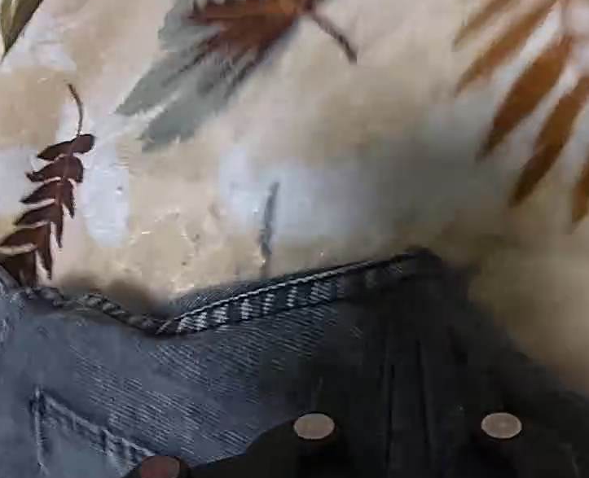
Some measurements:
Checking: how far is the surface at x=85, y=231 from my camera right now?
[A] 128 centimeters
[B] 74 centimeters
[C] 42 centimeters
[D] 24 centimeters
Answer: [D] 24 centimeters
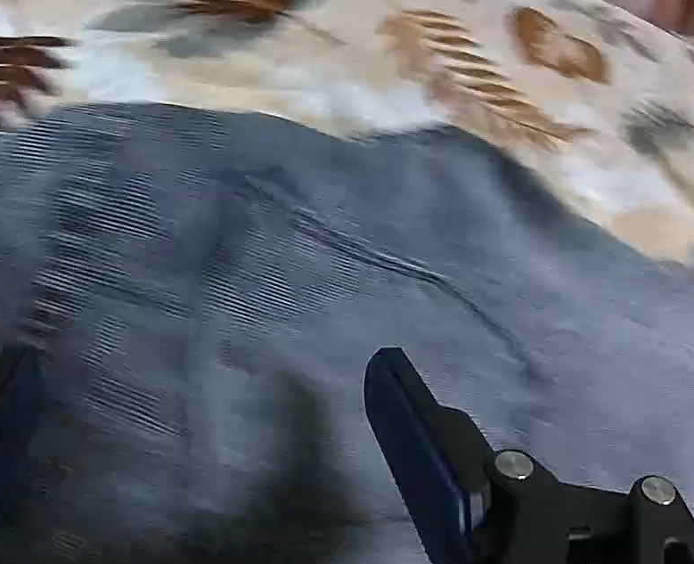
Checking: how far is the surface at x=552, y=32 from my camera right now?
[A] 46 centimeters
[B] 73 centimeters
Answer: [A] 46 centimeters
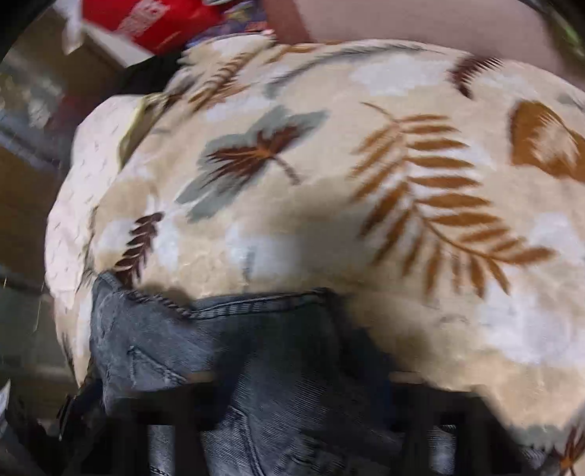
Checking: how far is the surface at x=240, y=272 from my camera right now?
[A] 17 centimeters
[B] 35 centimeters
Answer: [A] 17 centimeters
